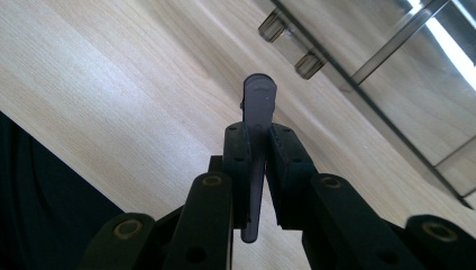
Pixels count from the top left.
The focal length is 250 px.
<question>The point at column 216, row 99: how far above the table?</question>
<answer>~0.0 centimeters</answer>
